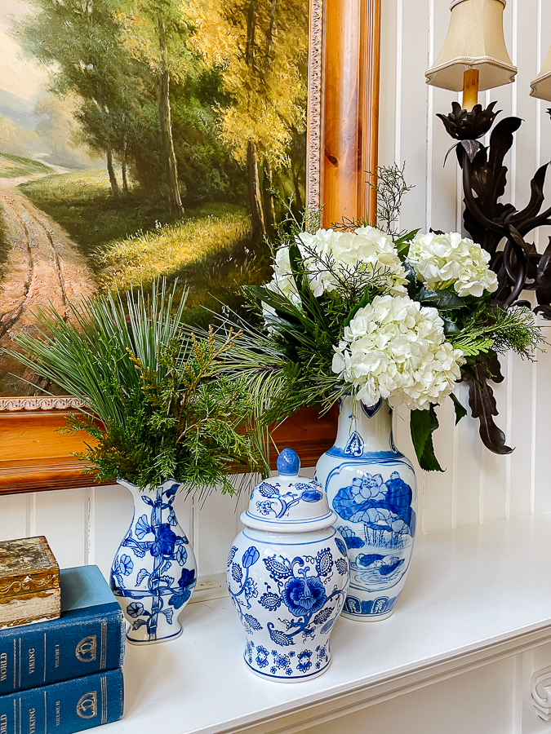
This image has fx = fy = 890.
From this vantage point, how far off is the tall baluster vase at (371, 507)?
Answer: Its depth is about 1.021 metres.
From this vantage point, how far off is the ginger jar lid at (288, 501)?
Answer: Its depth is about 0.931 metres.
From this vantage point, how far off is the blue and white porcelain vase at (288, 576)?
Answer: Its depth is about 0.903 metres.
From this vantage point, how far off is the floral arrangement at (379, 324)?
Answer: Its depth is about 0.968 metres.
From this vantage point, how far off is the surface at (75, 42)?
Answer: Its depth is about 1.038 metres.
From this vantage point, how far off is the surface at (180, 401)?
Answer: Its depth is about 0.987 metres.
